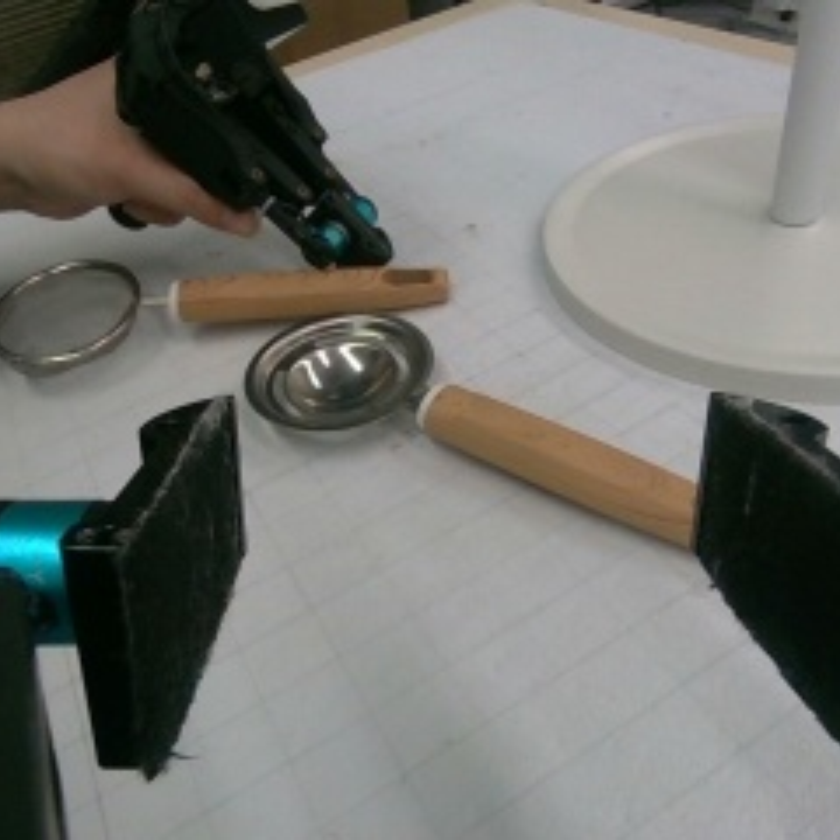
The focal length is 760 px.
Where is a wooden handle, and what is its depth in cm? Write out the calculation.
Position in the image: (624, 488)
Edges: (549, 492), (575, 431)
Span in the image = √((575 - 549)² + (492 - 431)²) = 66 px
True span ≈ 2.1 cm
Depth = focal length × true span / span in the image = 760 × 2.1 / 66 = 24.2 cm
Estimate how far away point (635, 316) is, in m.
0.288
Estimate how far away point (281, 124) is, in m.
0.338
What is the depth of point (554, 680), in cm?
20.0
